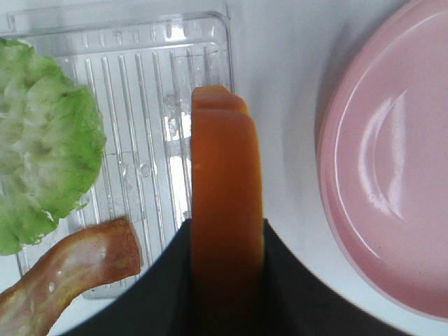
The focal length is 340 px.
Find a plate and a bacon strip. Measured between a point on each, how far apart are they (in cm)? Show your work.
Plate: at (383, 154), depth ≈ 22.7 cm
Bacon strip: at (96, 255), depth ≈ 24.6 cm
Offset in the image plane ≈ 20.6 cm
Depth offset = 24.6 − 22.7 = 1.9 cm
Distance = √(offset in the image plane² + depth offset²) = √(20.6² + 1.9²) = 20.7 cm
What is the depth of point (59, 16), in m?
0.222
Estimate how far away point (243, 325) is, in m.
0.084
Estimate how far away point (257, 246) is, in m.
0.086
